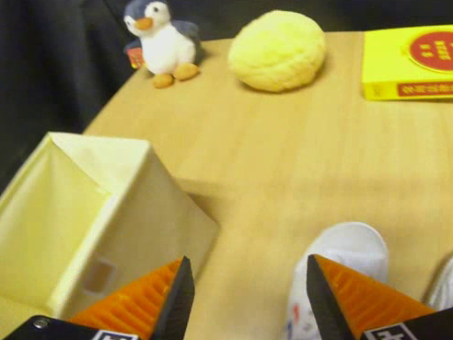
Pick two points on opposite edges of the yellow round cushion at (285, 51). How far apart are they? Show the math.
True size ≈ 15.4 cm
Edges: (228, 51), (327, 51)
Apparent size = 327 − 228 = 99 px
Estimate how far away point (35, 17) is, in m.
0.759
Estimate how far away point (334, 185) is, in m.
0.347
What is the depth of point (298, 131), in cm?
42.2
